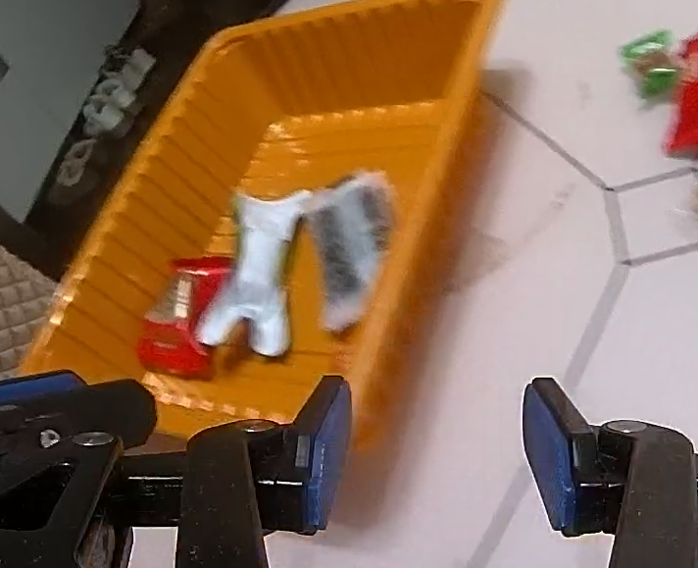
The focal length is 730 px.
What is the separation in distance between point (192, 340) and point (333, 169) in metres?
0.137

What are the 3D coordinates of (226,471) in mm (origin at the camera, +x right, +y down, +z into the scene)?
(-15, 23, 87)

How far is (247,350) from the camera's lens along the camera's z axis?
384 millimetres

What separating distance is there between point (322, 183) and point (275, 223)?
0.045 meters

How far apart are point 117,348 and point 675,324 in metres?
0.291

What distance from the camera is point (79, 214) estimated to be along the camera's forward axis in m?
2.165

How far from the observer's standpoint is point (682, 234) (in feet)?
0.988

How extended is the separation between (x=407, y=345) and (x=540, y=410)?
210 millimetres

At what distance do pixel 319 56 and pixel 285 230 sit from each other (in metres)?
0.119

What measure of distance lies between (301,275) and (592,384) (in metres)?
0.175

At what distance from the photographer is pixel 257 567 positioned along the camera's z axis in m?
0.067

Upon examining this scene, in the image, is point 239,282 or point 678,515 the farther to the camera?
point 239,282

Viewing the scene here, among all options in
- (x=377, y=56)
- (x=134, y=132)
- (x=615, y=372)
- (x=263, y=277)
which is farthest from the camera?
(x=134, y=132)

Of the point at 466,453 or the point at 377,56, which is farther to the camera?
the point at 377,56

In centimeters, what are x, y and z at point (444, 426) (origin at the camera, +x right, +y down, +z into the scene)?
(4.0, 6.1, 30.9)

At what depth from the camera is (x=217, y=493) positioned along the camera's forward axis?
0.269 ft

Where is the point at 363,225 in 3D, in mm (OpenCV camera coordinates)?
(7, -29, 362)

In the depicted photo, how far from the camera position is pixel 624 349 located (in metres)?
0.286

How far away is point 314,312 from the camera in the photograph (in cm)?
37.9

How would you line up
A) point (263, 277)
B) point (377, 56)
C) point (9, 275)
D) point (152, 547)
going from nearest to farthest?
point (152, 547) < point (263, 277) < point (377, 56) < point (9, 275)

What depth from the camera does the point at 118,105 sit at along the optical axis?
91.08 inches

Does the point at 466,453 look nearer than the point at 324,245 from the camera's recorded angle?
Yes

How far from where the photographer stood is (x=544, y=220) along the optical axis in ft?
1.132
